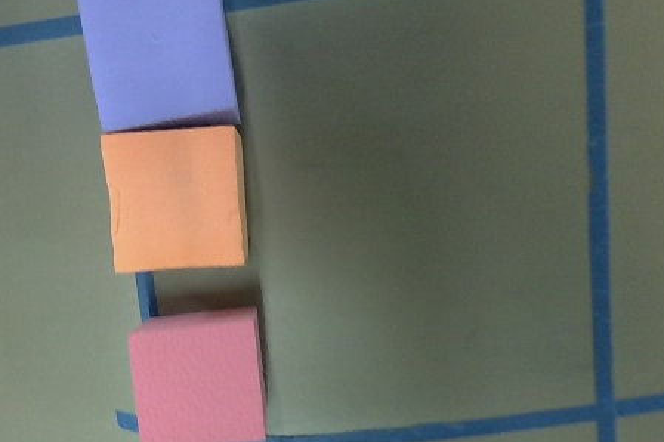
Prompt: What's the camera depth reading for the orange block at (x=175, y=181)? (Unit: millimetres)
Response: about 301mm

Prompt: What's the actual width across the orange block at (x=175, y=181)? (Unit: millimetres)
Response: about 58mm

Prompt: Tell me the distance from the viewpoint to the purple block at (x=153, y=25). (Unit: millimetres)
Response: about 286mm

